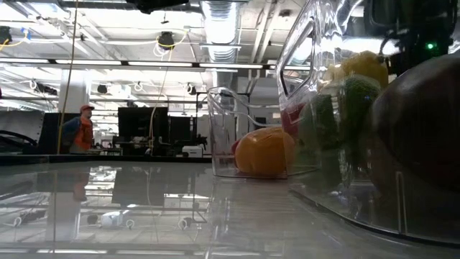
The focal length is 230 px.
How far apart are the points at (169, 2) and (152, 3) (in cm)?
3.2
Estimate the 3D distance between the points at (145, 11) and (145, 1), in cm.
2.5
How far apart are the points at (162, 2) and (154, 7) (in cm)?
1.6
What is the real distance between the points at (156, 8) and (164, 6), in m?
0.02
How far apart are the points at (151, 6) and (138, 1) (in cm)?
3.2
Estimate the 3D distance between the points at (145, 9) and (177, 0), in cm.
6.9
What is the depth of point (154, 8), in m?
0.44
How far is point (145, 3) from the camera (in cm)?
43.9
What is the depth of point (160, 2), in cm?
43.1
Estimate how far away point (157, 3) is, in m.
0.43
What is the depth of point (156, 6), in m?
0.43
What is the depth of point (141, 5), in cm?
44.2
